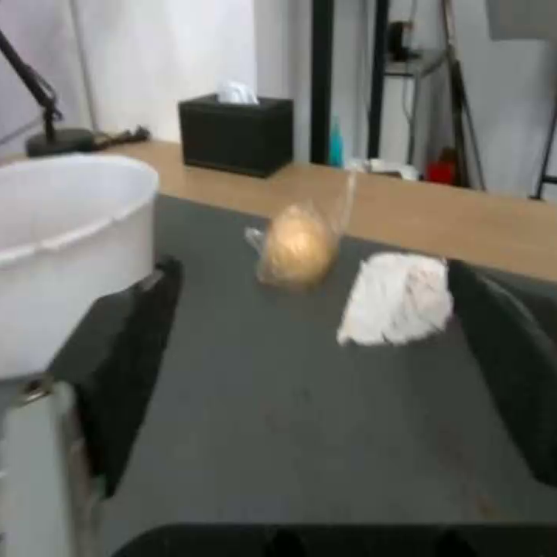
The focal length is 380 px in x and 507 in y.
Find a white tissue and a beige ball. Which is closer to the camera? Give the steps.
White tissue: pixel (234, 93), depth ≈ 74.8 cm
Beige ball: pixel (301, 242), depth ≈ 40.5 cm
Compare the depths: 40.5 < 74.8
Answer: beige ball
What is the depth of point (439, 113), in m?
2.509
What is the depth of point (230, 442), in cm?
27.0
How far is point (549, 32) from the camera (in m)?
1.403
